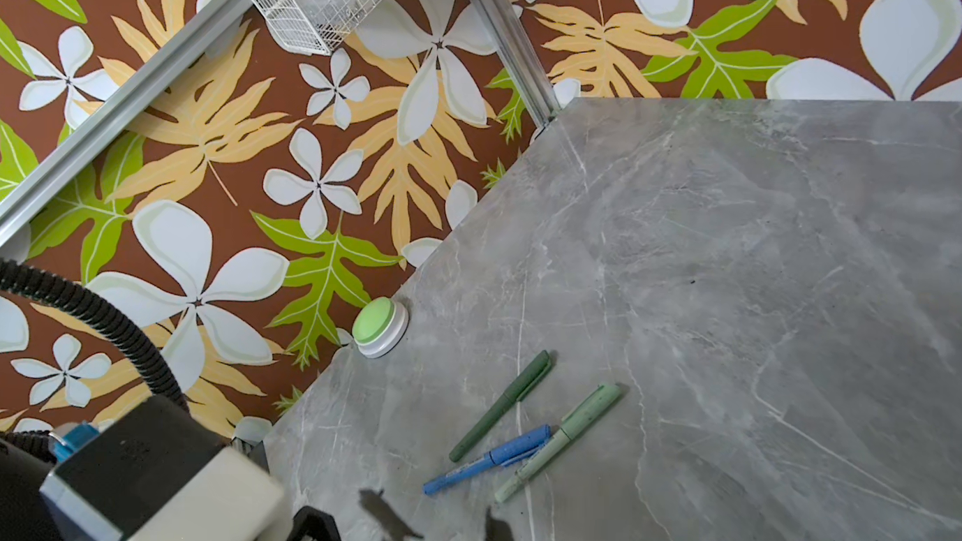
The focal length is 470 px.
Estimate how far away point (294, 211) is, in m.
0.691
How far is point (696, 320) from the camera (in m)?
0.404
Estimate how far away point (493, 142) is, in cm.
81.1
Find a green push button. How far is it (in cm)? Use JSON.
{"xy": [379, 323], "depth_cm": 64.8}
